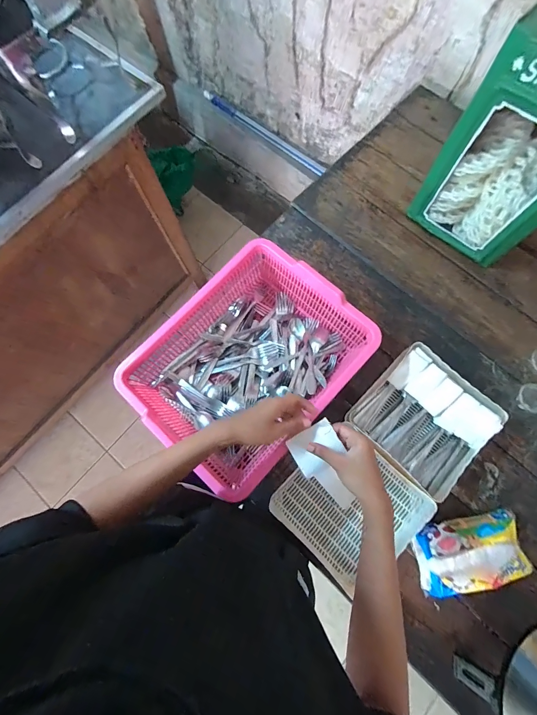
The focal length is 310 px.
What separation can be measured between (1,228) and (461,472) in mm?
1020

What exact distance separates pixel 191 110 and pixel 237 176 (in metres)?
0.381

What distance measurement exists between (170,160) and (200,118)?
429 mm

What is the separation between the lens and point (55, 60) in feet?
2.183

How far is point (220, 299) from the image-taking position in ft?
2.011

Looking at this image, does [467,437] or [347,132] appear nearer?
[467,437]

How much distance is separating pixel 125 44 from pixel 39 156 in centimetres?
140.5

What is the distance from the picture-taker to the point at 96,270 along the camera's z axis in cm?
89.5

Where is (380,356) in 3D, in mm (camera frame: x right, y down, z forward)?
(236, -2, 650)

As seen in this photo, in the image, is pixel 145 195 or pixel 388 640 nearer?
pixel 388 640

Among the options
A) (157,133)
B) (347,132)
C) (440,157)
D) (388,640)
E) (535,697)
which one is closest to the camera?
(388,640)

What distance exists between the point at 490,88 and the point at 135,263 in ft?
3.032

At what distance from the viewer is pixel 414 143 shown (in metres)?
0.782

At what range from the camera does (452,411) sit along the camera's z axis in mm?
583

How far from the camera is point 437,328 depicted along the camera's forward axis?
667 millimetres

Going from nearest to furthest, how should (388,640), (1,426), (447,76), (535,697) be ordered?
(388,640), (535,697), (447,76), (1,426)

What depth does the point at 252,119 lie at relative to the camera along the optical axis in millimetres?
1444

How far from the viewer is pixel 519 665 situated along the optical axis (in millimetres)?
435

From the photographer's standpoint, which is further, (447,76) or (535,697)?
(447,76)

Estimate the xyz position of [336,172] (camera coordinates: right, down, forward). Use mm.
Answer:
(170, -463, 771)

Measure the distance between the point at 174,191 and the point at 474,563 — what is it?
65.19 inches

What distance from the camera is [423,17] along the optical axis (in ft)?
2.521

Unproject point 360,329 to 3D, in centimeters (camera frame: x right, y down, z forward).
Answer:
(16.9, -5.2, 56.8)
